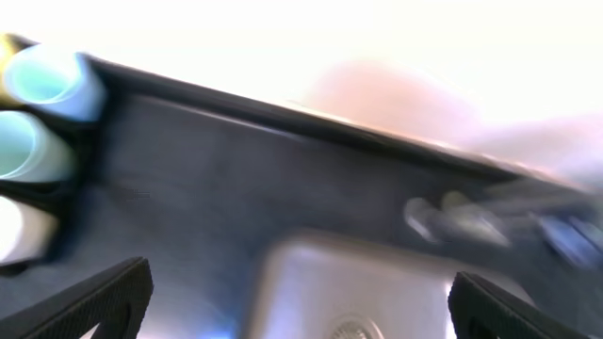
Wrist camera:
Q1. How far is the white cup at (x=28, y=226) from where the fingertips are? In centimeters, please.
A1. 37.7

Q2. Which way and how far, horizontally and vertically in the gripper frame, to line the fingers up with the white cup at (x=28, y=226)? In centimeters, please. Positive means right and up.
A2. [-29.8, -13.3]

